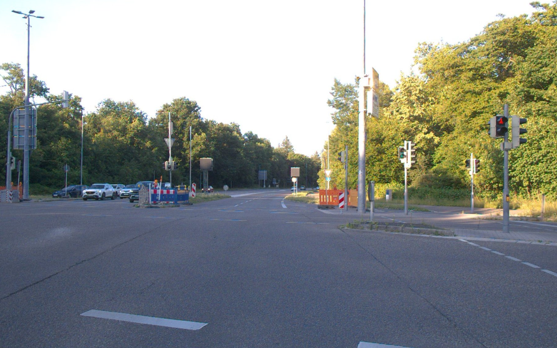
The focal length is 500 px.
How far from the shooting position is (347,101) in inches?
2798

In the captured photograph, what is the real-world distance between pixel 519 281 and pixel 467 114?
39150 mm

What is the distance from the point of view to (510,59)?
44.9m

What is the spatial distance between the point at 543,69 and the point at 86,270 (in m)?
40.6

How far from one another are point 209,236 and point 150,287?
5811 mm

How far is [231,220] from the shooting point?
18.3 m

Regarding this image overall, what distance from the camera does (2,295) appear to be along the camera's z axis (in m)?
6.46

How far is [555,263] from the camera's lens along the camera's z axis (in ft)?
29.0

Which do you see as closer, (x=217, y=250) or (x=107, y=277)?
(x=107, y=277)

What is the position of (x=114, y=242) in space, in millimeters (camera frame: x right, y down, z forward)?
(-3806, 1522, 11488)

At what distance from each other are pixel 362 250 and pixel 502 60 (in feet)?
135

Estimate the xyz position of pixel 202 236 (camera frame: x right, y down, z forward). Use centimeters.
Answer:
(-194, 153, 1274)

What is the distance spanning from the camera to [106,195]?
45.4 meters

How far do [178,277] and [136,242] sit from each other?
450 cm

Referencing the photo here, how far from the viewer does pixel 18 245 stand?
1103 cm

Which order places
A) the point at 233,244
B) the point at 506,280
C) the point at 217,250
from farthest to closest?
the point at 233,244 > the point at 217,250 > the point at 506,280

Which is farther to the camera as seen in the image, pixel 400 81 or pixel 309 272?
pixel 400 81

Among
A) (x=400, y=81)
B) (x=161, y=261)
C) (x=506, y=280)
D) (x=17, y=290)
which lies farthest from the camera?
(x=400, y=81)

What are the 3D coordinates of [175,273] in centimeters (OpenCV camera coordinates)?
(-164, 152, 794)

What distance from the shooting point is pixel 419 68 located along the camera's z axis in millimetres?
59612

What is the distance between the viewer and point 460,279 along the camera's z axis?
24.6 ft

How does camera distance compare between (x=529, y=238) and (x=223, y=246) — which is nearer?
(x=223, y=246)

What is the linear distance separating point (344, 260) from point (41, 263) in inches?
211
